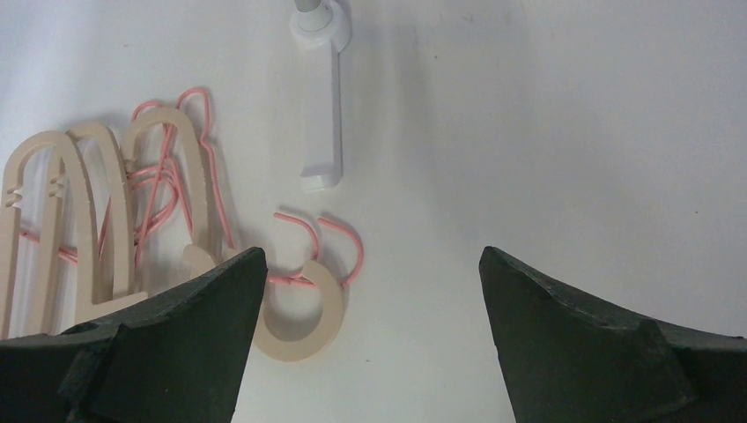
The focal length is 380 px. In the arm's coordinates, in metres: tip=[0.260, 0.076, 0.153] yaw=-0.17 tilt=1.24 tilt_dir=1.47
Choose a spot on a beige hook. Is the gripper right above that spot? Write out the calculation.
Beige hook: pixel (281, 350)
Spot straight below the gripper: (413, 298)
Gap right in the image ≈ -0.098 m
Gap up in the image ≈ -0.037 m
Image right, in the arm's axes = (cos(yaw), sin(yaw)) = (cos(-0.17), sin(-0.17)) = (0.986, -0.169)
Image up, in the arm's axes = (-sin(yaw), cos(yaw)) = (0.169, 0.986)
Move = gap right * image right + gap up * image up = -0.098 * (0.986, -0.169) + (-0.037) * (0.169, 0.986) = (-0.103, -0.020) m
Target = tip + move = (0.260, 0.076) + (-0.103, -0.020) = (0.157, 0.056) m
Distance to move = sqrt((-0.103)^2 + (-0.020)^2) = 0.105 m
Lined up (within 0.02 m)? 0.105 >= 0.02, so no
